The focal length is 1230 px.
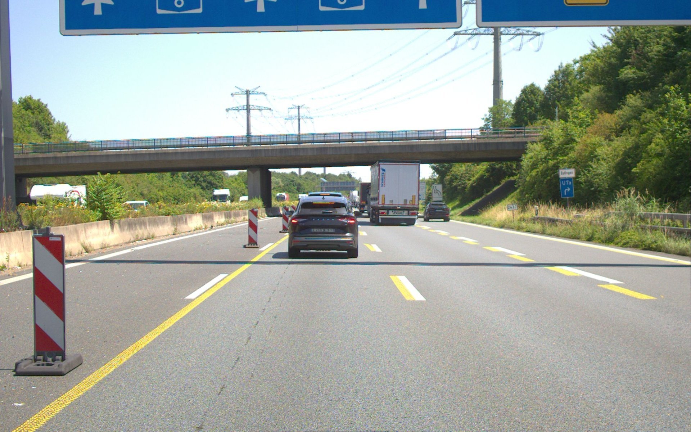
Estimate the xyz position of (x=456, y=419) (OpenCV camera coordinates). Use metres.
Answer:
(0.78, 1.43, 8.52)

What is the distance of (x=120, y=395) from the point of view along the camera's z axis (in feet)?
32.2

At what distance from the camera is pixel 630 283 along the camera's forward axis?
2287 cm

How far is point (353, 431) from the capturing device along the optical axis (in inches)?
319

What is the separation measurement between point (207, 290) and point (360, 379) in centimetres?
1014

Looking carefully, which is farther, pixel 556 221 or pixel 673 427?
pixel 556 221

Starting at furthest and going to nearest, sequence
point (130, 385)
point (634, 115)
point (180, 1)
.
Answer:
point (634, 115) > point (180, 1) > point (130, 385)

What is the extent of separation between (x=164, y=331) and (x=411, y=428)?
6.43m

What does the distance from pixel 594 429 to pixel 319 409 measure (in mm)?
1997

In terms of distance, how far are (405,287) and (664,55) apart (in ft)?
202

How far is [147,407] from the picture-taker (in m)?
8.99

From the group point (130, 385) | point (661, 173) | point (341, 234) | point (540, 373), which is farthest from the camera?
point (661, 173)

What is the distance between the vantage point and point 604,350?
12.7 m

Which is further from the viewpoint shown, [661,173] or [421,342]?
[661,173]

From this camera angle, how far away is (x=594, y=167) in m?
70.3

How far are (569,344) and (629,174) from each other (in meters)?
51.9

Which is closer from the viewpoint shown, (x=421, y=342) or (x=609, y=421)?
(x=609, y=421)

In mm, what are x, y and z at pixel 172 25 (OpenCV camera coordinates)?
(-3930, -4268, 28490)

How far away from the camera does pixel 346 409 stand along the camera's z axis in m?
8.98

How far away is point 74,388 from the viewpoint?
35.2 ft

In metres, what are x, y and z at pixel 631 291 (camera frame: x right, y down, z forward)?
(4.86, 1.35, 20.84)

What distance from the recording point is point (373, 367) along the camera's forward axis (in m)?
11.2

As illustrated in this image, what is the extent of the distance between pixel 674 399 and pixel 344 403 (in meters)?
2.58
